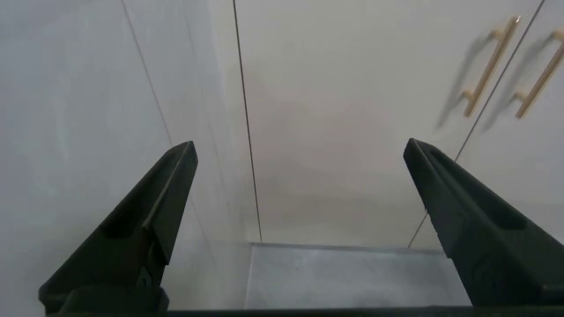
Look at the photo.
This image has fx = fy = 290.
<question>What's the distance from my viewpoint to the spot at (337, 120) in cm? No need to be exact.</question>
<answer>About 48 cm from the camera.</answer>
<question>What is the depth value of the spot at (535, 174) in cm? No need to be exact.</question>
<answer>I'd estimate 54 cm.</answer>
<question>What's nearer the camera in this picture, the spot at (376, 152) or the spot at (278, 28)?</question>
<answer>Pretty sure it's the spot at (278, 28).</answer>
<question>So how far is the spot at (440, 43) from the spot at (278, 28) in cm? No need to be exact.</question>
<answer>Straight line: 22 cm.</answer>
